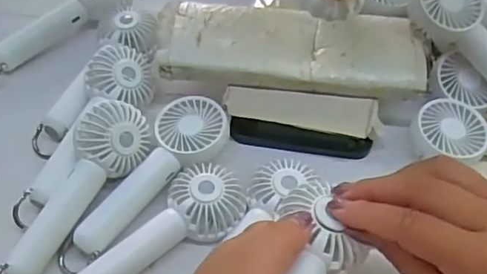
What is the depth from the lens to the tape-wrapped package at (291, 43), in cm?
43.8
